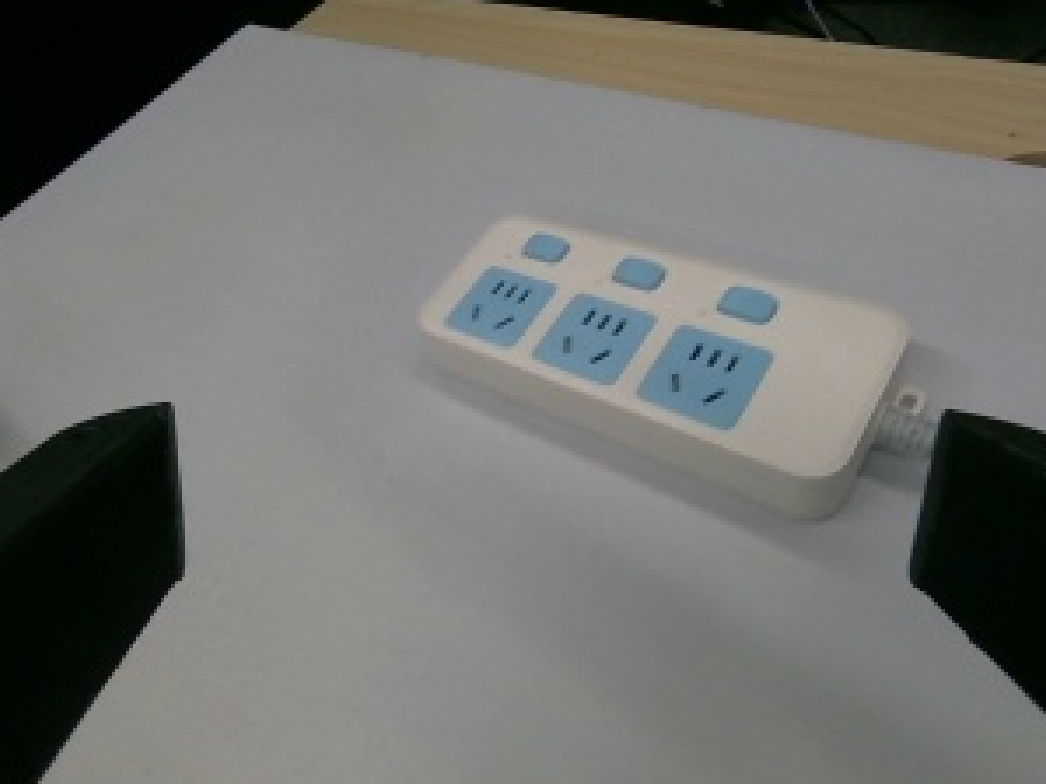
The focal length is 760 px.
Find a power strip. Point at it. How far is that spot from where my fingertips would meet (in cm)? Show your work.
Where the fingertips would meet: at (527, 415), depth ≈ 11.2 cm
Power strip: at (722, 365), depth ≈ 24.8 cm
Forward = object depth − fingertip depth = 24.8 − 11.2 = 13.6 cm
Right of the fingertips ≈ 7.4 cm
Down from the fingertips ≈ -0.8 cm
Straight-line distance = √(forward² + right² + down²) = √(13.6² + 7.4² + (-0.8)²) = 15.5 cm
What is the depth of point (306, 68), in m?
0.53
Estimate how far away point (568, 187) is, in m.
0.37
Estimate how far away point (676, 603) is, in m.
0.23
